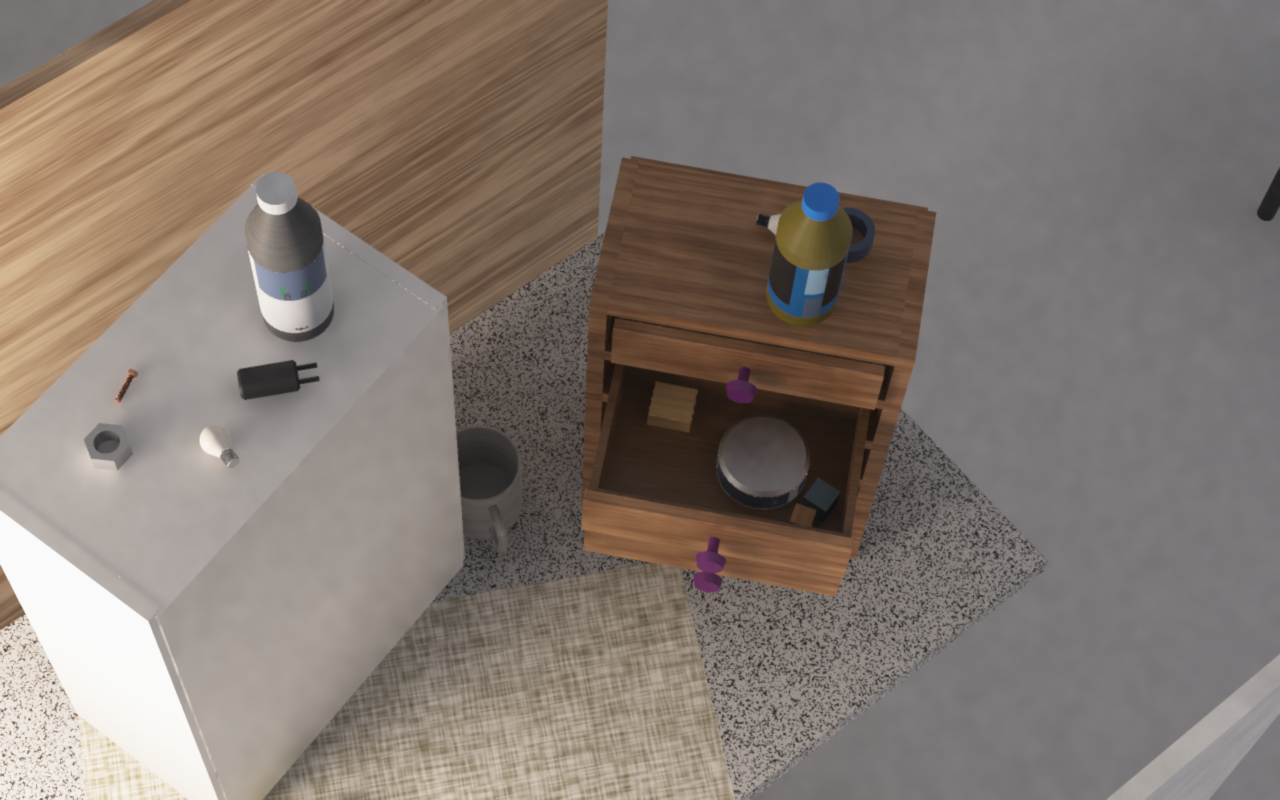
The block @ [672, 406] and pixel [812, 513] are 0.5 feet apart.
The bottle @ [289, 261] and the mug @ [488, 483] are 2.2 feet apart.
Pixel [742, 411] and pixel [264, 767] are 1.9 feet apart.
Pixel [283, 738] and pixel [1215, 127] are 6.8 feet apart.
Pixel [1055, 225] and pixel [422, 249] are 4.2 feet apart.
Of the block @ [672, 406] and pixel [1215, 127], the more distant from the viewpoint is pixel [1215, 127].
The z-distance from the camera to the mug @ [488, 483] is 7.9 feet.
